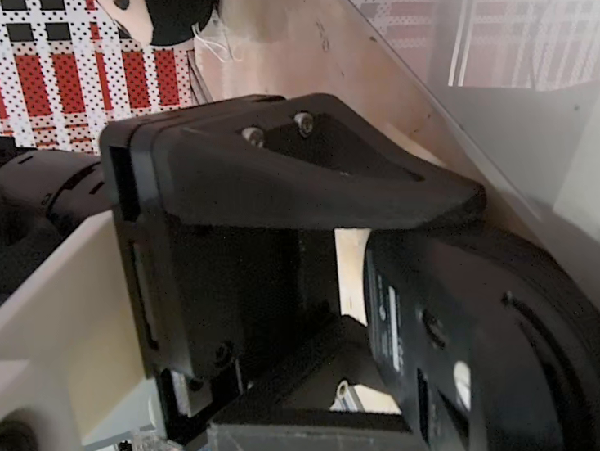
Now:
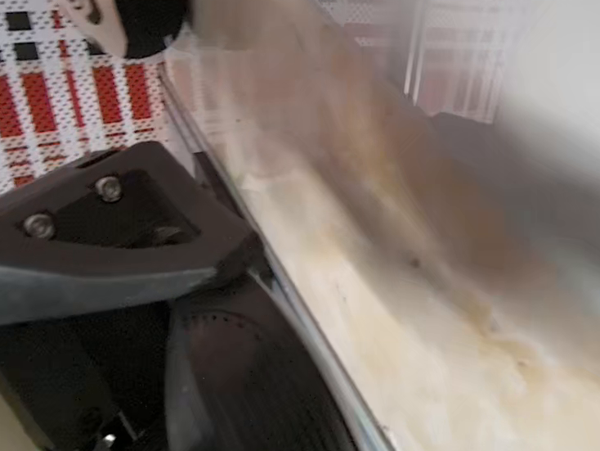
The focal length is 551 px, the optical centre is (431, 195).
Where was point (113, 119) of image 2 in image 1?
[140, 103]
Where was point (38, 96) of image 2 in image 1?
[68, 77]
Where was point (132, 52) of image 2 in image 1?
[158, 39]
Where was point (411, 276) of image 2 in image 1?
hidden
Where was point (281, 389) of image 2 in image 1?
moved
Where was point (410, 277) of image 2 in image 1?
hidden
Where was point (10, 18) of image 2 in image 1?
out of view
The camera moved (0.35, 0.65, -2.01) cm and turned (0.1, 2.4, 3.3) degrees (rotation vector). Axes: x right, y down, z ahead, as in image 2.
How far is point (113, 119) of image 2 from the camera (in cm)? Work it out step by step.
Match in image 1: (140, 103)
Lens distortion: small
With the camera's turn undone = (140, 103) rotated by (-0.1, -2.4, -3.3) degrees = (105, 120)
Disparity in x = 105 − 113 = -8 px, too small to triangulate
Depth by eye ≈ 68.6 cm
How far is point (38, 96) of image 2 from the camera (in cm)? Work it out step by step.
Match in image 1: (68, 77)
Lens distortion: small, but non-square pixels can throw off triangulation
Depth by eye ≈ 63.2 cm
